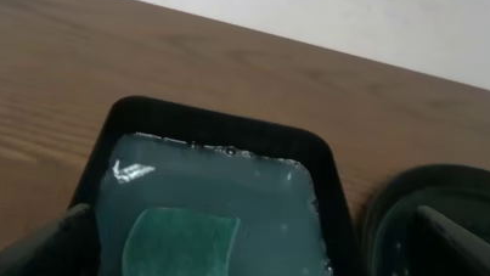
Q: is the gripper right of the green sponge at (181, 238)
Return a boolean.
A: True
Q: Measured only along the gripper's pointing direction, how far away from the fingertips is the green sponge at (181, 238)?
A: About 0.104 metres
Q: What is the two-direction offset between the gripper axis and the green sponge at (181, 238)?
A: Left by 0.043 metres and down by 0.116 metres
